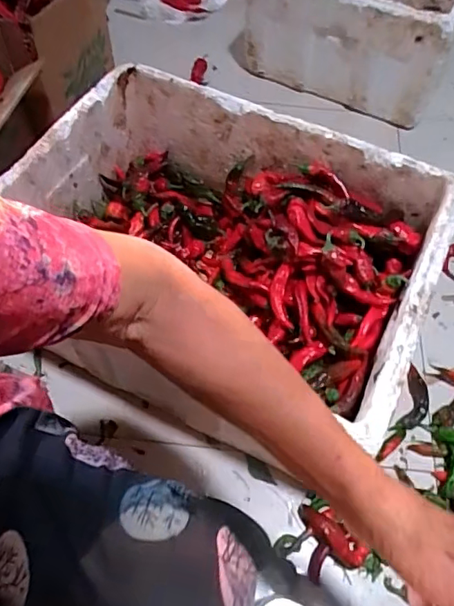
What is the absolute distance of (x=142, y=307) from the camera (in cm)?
35.7

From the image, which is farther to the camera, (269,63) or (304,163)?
(269,63)

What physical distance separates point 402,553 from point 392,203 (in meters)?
0.58

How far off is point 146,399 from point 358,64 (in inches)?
32.00

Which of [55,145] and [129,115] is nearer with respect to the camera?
[55,145]

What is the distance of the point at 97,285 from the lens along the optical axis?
0.32 m

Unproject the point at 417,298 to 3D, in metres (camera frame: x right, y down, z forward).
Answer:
(0.229, -0.006, 0.612)

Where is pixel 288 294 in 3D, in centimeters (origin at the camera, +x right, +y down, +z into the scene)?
(9.2, -1.3, 76.4)

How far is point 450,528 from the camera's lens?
35.3 centimetres

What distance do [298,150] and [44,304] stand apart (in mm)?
589

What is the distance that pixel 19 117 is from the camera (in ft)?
3.19

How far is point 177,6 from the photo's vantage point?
1.31 meters

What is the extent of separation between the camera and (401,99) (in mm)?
1061

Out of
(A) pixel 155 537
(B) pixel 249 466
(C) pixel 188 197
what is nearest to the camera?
(A) pixel 155 537

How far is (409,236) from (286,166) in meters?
0.22

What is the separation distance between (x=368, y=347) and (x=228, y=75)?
80.4 centimetres

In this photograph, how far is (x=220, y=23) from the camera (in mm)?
1159

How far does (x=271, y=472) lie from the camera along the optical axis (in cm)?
73.5

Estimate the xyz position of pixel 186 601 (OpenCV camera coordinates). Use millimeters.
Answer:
(-22, 160, 281)

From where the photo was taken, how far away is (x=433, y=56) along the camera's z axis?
38.35 inches

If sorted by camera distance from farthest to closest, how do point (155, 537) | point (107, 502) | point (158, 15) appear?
1. point (158, 15)
2. point (107, 502)
3. point (155, 537)

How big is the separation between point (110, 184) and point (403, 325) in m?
0.56
